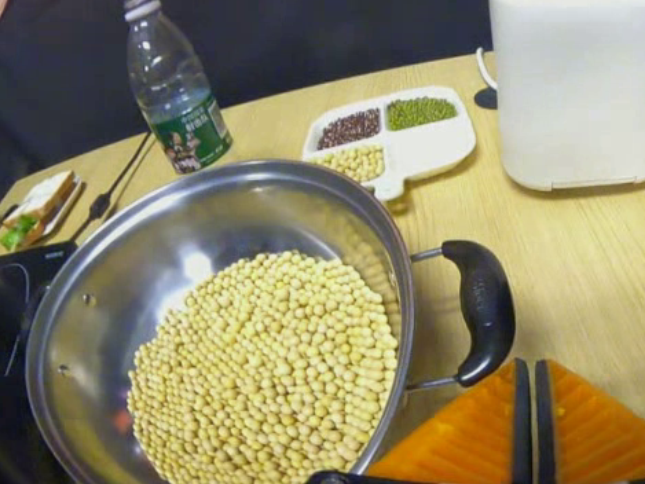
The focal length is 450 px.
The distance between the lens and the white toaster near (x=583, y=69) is 18.9 centimeters.
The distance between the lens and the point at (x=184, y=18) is 56.4 centimeters.
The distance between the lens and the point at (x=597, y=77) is 18.9 centimeters.
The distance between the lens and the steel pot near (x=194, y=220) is 31.2 centimeters.
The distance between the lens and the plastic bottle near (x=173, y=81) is 30.5 centimeters.
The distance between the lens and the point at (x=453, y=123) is 35.1 centimeters.
